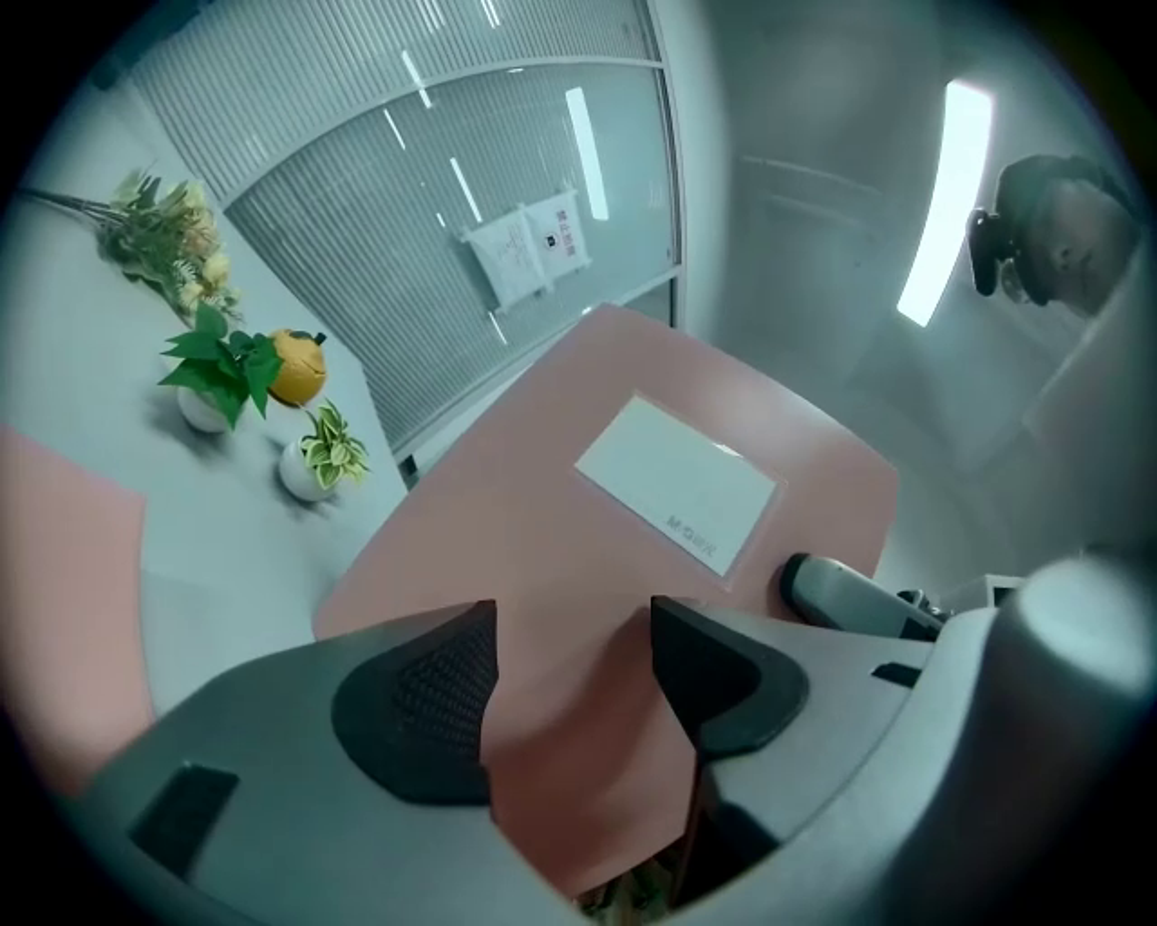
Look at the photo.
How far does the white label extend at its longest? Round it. 6 cm
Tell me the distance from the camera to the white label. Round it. 9 cm
